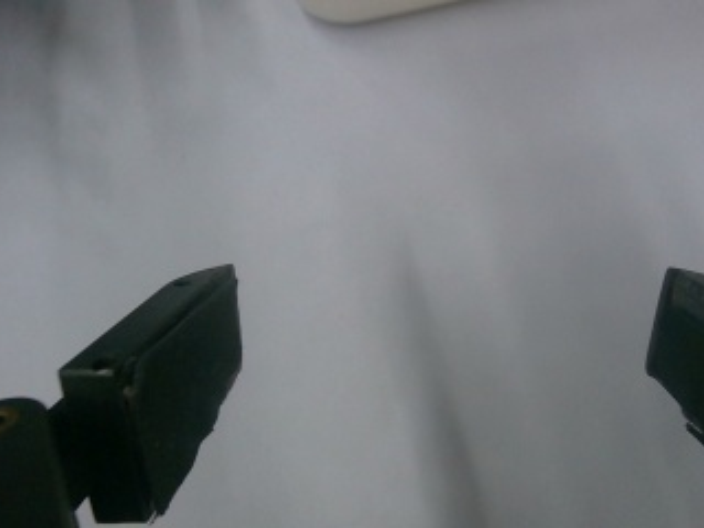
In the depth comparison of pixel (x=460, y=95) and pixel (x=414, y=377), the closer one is pixel (x=414, y=377).
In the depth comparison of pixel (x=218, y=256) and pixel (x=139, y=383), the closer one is pixel (x=139, y=383).
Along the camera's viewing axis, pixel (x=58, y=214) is 224 millimeters out.
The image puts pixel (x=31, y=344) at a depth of 209 millimeters.
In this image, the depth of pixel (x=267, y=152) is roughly 219 millimeters.
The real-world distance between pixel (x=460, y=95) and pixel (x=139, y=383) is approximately 191 millimeters.
